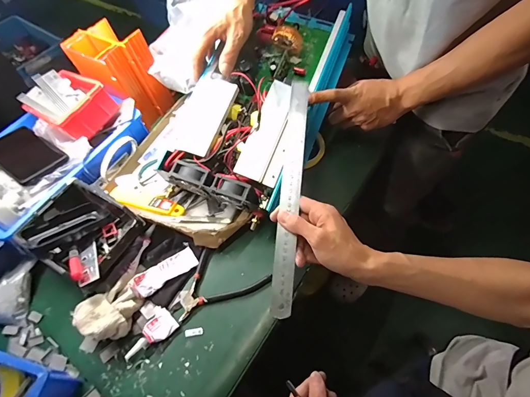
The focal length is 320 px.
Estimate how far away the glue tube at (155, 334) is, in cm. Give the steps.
Edges: (170, 313), (124, 359)
True size ≈ 9.1 cm
Apparent size = sqrt((170 - 124)^2 + (359 - 313)^2) = 65 px
Depth = focal length * true size / apparent size = 320 * 9.1 / 65 = 44.8 cm
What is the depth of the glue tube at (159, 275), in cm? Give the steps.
Edges: (133, 291), (194, 254)
True size ≈ 11.0 cm
Apparent size = sqrt((194 - 133)^2 + (291 - 254)^2) = 71 px
Depth = focal length * true size / apparent size = 320 * 11.0 / 71 = 49.6 cm
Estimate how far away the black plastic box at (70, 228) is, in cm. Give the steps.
Edges: (39, 210), (113, 267)
True size ≈ 14.4 cm
Apparent size = sqrt((113 - 39)^2 + (267 - 210)^2) = 93 px
Depth = focal length * true size / apparent size = 320 * 14.4 / 93 = 49.5 cm
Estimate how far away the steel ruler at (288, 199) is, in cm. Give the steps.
Edges: (299, 80), (279, 319)
True size ≈ 32.6 cm
Apparent size = sqrt((299 - 279)^2 + (319 - 80)^2) = 240 px
Depth = focal length * true size / apparent size = 320 * 32.6 / 240 = 43.5 cm
